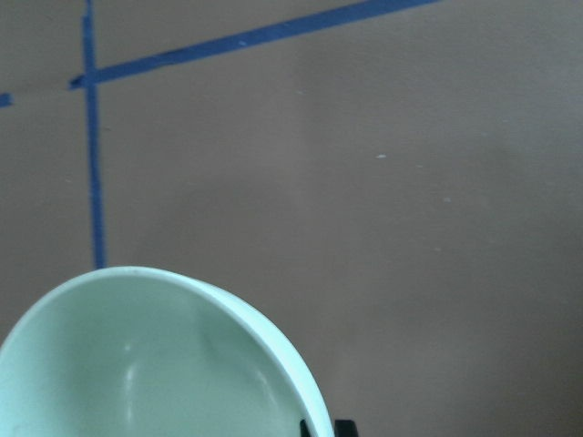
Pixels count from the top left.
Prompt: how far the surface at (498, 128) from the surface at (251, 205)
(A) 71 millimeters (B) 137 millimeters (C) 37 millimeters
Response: B

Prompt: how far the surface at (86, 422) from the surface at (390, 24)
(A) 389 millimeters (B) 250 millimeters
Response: B

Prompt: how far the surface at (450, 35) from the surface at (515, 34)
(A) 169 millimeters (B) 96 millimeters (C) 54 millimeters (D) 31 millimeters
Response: D

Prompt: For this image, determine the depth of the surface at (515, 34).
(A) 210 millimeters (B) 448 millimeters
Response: A

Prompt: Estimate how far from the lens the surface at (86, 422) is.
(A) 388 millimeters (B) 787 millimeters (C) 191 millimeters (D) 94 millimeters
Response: C

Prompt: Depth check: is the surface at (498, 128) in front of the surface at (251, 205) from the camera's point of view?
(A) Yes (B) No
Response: A

